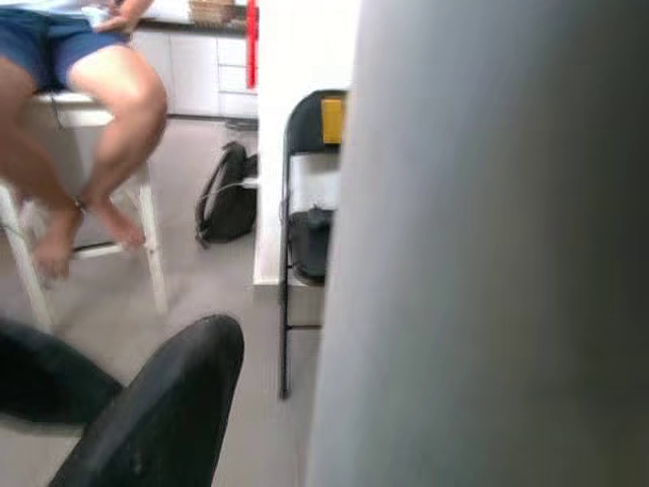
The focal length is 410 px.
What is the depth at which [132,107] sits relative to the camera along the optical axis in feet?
2.658

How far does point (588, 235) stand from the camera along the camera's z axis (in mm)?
91

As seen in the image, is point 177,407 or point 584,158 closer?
point 177,407

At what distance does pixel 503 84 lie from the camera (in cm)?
9.5

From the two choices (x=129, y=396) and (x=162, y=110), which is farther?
(x=162, y=110)

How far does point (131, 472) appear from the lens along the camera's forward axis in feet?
0.189

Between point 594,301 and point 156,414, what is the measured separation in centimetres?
9.2

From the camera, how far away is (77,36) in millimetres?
823

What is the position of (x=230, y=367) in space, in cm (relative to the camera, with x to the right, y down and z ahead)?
(-1.8, 2.5, 7.9)

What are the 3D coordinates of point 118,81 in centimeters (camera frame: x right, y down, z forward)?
(-40.2, -30.7, 80.1)

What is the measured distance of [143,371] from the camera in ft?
0.227

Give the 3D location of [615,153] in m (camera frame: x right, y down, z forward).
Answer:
(0.063, -0.018, 0.088)

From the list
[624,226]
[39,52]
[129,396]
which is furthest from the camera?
[39,52]

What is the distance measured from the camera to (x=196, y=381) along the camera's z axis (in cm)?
6.8

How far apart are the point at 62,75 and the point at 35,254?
37.8 centimetres

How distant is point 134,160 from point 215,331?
2.925 feet

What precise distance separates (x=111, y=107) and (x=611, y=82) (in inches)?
35.43

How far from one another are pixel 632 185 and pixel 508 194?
0.081ft

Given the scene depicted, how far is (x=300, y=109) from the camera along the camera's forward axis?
83.8 centimetres

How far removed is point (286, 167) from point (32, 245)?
1.914ft

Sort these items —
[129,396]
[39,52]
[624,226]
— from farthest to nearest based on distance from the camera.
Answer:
[39,52]
[624,226]
[129,396]

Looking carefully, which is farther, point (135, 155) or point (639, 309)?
point (135, 155)

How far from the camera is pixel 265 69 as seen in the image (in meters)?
0.923
